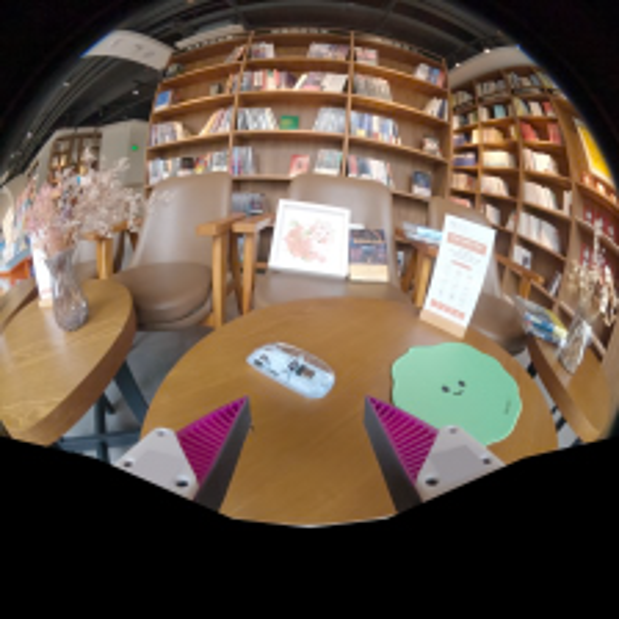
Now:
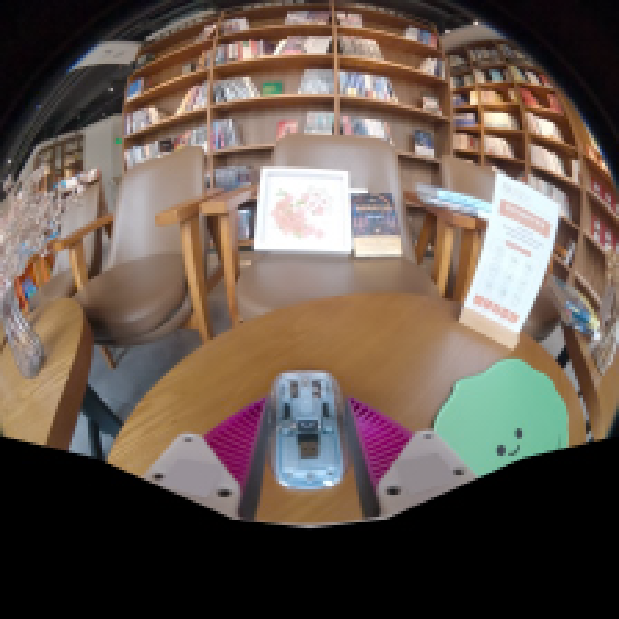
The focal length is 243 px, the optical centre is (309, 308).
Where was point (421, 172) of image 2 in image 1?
[416, 211]
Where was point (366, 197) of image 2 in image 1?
[362, 232]
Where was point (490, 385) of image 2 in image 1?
[438, 353]
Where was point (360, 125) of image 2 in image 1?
[365, 165]
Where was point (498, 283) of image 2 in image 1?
[448, 290]
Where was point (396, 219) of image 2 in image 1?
[385, 251]
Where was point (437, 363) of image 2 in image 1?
[398, 337]
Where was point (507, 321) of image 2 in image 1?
[456, 318]
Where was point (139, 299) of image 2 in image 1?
[169, 293]
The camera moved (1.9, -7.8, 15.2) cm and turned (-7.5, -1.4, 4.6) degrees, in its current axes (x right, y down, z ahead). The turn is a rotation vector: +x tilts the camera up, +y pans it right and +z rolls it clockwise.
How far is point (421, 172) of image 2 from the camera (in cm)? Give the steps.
Same point in image 1: (416, 211)
Lens distortion: too large to triangulate
Estimated depth ≈ 166.2 cm
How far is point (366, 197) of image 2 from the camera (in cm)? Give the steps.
Same point in image 1: (362, 232)
Lens distortion: too large to triangulate
Estimated depth ≈ 72.2 cm
